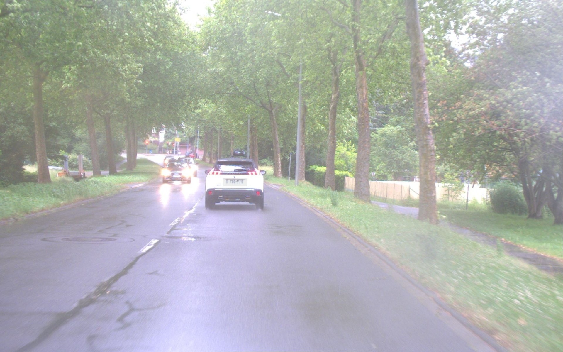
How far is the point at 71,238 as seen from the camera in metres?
18.3

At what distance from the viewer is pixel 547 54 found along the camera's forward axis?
37.1 metres

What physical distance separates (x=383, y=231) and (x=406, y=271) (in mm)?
5865

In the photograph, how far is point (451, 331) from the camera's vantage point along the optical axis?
30.1 feet

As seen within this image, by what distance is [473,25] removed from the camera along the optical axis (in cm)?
3474

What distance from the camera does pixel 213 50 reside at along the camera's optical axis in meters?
67.5

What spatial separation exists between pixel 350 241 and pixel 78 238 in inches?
203

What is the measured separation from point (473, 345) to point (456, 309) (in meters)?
1.66

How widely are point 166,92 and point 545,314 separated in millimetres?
61224

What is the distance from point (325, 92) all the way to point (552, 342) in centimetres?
5445

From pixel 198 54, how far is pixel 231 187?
39.1m

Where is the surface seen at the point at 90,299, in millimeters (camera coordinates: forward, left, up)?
(10795, 2036, -1349)

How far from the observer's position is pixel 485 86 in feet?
137

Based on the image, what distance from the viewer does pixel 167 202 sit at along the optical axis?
95.2 ft

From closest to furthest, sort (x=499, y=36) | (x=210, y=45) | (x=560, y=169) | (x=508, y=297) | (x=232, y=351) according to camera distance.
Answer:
(x=232, y=351) → (x=508, y=297) → (x=499, y=36) → (x=560, y=169) → (x=210, y=45)

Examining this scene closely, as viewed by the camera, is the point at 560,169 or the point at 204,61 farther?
the point at 204,61

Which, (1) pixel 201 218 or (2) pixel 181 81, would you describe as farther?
(2) pixel 181 81

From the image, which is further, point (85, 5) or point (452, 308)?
point (85, 5)

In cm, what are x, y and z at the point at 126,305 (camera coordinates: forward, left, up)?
(1058, 161, -139)

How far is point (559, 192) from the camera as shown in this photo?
150 feet

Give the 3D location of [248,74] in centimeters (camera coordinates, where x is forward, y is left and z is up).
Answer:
(7685, 236, 744)

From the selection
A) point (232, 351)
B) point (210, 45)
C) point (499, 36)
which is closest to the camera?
point (232, 351)

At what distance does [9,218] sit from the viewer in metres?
22.4
